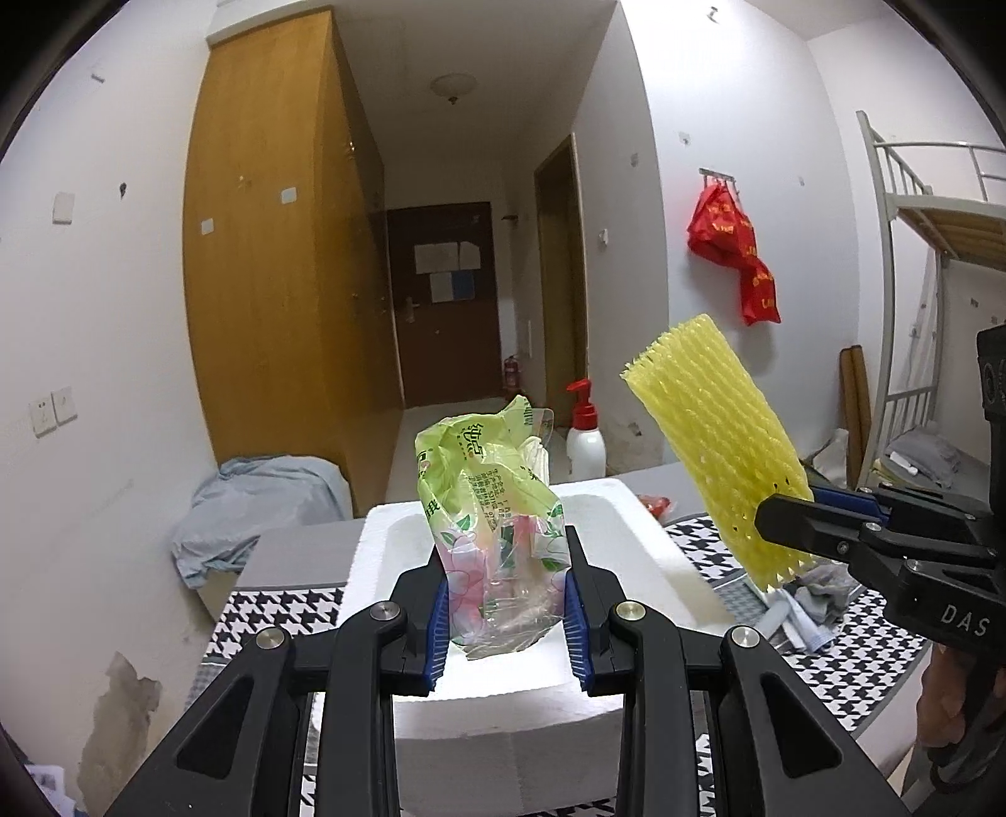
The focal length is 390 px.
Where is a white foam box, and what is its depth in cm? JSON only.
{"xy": [634, 566], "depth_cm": 20.5}
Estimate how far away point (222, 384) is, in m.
1.197
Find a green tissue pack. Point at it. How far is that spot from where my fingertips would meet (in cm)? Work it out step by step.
Where the fingertips would meet: pixel (505, 538), depth ≈ 13.1 cm
Green tissue pack: pixel (493, 509), depth ≈ 10.6 cm
Forward = object depth − fingertip depth = 10.6 − 13.1 = -2.5 cm
Right of the fingertips ≈ -0.3 cm
Down from the fingertips ≈ -1.5 cm
Distance = √(forward² + right² + down²) = √((-2.5)² + (-0.3)² + (-1.5)²) = 2.9 cm
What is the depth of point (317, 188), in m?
1.081
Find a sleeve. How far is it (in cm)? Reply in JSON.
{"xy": [717, 440], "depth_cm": 12.0}
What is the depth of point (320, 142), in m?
1.037
